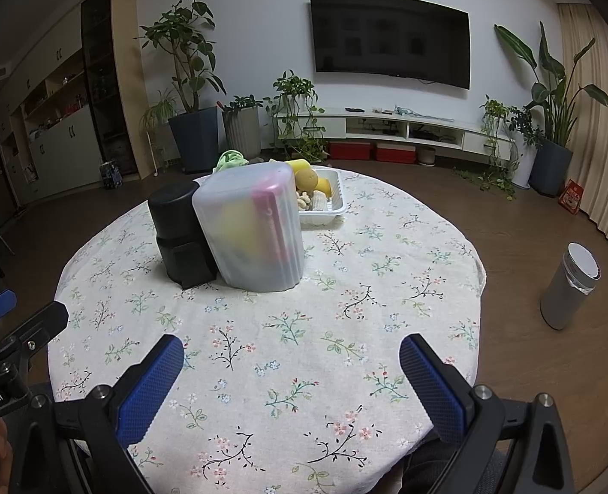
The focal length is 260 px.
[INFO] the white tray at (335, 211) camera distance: 15.1 inches.
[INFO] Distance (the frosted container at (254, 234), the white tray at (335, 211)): 6.4 inches.
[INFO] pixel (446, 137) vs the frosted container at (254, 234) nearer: The frosted container at (254, 234).
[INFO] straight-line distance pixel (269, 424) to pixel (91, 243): 19.7 inches.
